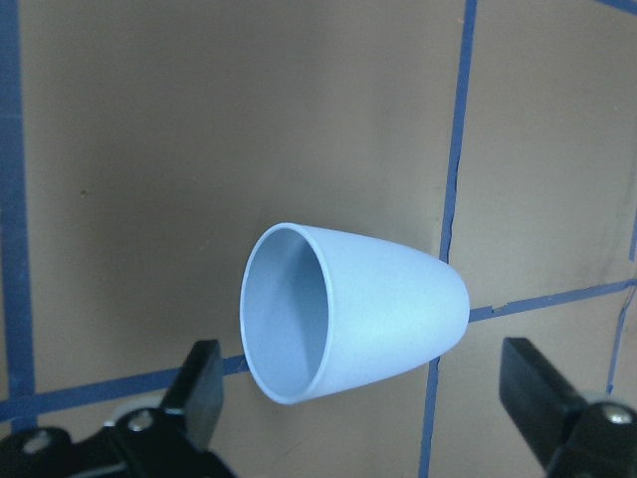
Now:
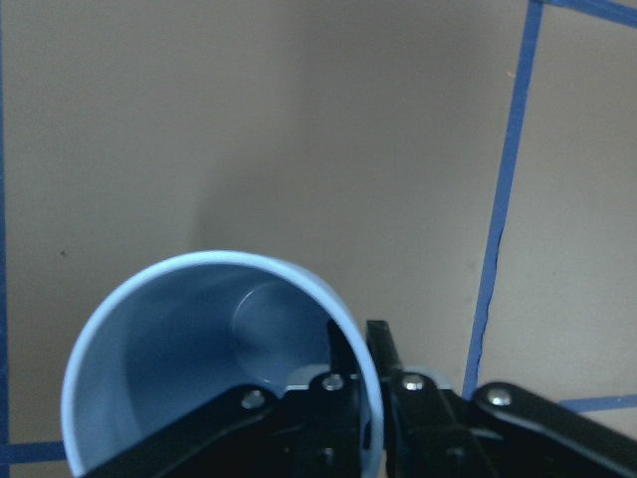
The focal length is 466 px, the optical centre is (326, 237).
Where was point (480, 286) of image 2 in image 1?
[444, 207]
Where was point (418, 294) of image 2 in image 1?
[397, 216]
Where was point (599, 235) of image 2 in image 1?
[530, 160]
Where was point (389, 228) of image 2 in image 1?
[372, 158]
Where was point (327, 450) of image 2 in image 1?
on the gripper
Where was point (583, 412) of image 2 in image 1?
[525, 311]
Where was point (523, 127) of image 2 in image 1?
[470, 67]
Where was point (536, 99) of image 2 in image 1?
[480, 42]
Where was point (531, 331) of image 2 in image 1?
[484, 244]
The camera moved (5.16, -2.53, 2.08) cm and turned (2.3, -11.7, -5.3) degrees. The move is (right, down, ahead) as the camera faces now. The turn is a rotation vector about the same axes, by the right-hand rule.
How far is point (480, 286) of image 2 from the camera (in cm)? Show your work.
Same point in image 1: (444, 207)
Lens distortion: small
With the camera's turn undone = (444, 207) rotated by (-2.3, 11.7, 5.3) degrees = (554, 241)
Disparity in x = 554 − 480 = 74 px
Pixels from centre = 554 − 326 = 228 px
Depth = (focal length × move right − pixels from centre × move ahead) / disparity = (466 × 5.16 − 228 × 2.08) / 74 = (2404.56 − 474.24) / 74 = 1930.32 / 74 = 26.1 cm
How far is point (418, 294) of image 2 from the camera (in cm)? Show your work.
Same point in image 1: (397, 216)
Lens distortion: small
With the camera's turn undone = (397, 216) rotated by (-2.3, 11.7, 5.3) degrees = (500, 246)
Disparity in x = 500 − 418 = 82 px
Pixels from centre = 500 − 326 = 174 px
Depth = (focal length × move right − pixels from centre × move ahead) / disparity = (466 × 5.16 − 174 × 2.08) / 82 = (2404.56 − 361.92) / 82 = 2042.64 / 82 = 24.9 cm
